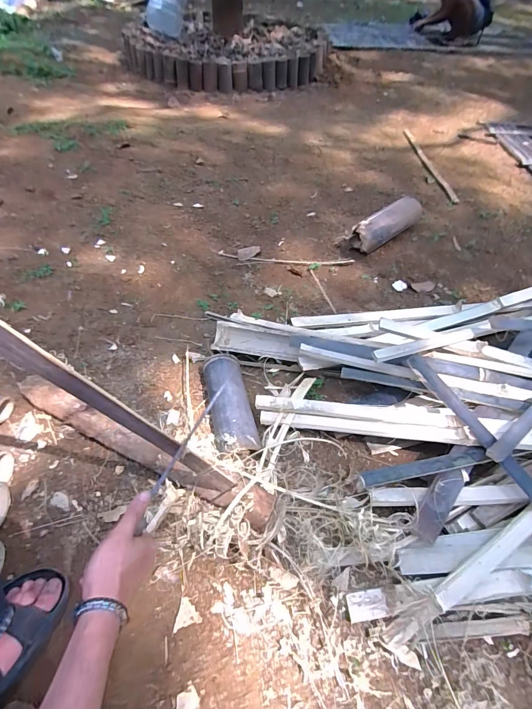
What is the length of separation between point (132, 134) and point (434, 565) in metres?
2.044

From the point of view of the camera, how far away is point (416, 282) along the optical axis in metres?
1.183

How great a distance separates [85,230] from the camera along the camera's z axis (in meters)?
1.239

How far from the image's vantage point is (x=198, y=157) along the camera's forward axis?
1651mm

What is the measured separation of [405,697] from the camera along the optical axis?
0.523 meters

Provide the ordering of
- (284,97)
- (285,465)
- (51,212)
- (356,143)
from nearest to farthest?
(285,465) → (51,212) → (356,143) → (284,97)

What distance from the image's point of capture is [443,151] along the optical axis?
72.83 inches

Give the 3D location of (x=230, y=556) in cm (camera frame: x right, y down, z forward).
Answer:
(-6.0, 34.4, 60.7)

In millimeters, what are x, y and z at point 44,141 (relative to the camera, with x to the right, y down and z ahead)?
(-1040, -1001, 1667)

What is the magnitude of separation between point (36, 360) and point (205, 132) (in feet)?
6.294

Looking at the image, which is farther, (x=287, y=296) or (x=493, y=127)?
(x=493, y=127)

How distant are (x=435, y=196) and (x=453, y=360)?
3.319ft

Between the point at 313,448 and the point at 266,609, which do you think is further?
the point at 313,448

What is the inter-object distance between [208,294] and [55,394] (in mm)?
500

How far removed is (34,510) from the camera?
2.102ft

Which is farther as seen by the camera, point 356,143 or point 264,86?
point 264,86

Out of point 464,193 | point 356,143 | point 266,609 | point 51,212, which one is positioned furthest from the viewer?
point 356,143

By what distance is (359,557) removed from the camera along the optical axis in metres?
0.609

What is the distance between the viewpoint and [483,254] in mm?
1293

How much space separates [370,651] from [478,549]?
0.246 meters

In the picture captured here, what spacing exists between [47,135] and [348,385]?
188.0 cm

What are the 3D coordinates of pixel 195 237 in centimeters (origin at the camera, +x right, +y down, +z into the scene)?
(-25.3, -41.7, 126.7)

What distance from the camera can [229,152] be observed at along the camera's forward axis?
68.26 inches
